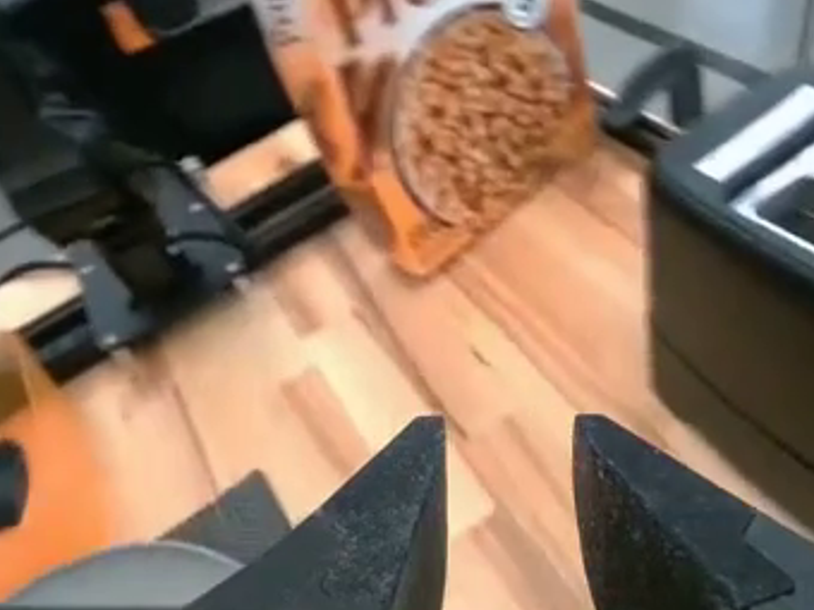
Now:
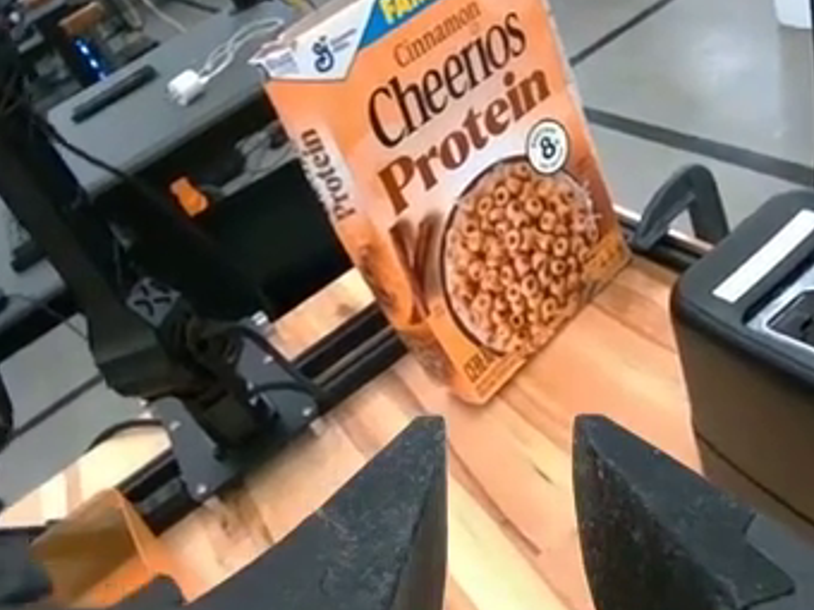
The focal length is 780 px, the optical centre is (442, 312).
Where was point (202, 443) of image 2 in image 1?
[115, 291]
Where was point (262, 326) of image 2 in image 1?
[192, 172]
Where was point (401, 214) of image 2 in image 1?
[352, 50]
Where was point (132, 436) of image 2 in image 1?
[41, 278]
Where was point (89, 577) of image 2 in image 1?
out of view
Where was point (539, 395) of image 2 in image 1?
[487, 274]
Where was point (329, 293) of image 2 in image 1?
[270, 146]
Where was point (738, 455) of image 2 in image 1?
[694, 353]
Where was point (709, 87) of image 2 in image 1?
out of view
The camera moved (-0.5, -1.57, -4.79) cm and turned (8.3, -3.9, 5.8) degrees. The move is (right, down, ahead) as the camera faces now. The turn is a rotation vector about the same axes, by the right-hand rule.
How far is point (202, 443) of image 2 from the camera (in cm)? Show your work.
Same point in image 1: (115, 291)
Lens distortion: small
With the camera's turn undone = (115, 291) rotated by (-8.3, 3.9, -5.8) degrees = (178, 433)
Shift in x = 178 - 202 = -24 px
Pixels from centre = 178 - 442 = -264 px
Depth = (focal length * move right - pixels from centre * move ahead) / shift = (780 * (-0.5) - (-264) * (-4.79)) / (-24) = (-390 - 1264.56) / (-24) = -1654.56 / (-24) = 68.9 cm
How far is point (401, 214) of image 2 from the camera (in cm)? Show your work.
Same point in image 1: (352, 50)
Lens distortion: small
With the camera's turn undone = (352, 50) rotated by (-8.3, 3.9, -5.8) degrees = (388, 179)
Shift in y = 179 - 214 = -35 px
Pixels from centre = 179 - 312 = -133 px
Depth = (focal length * move down - pixels from centre * move ahead) / shift = (780 * (-1.57) - (-133) * (-4.79)) / (-35) = (-1224.6 - 637.07) / (-35) = -1861.67 / (-35) = 53.2 cm
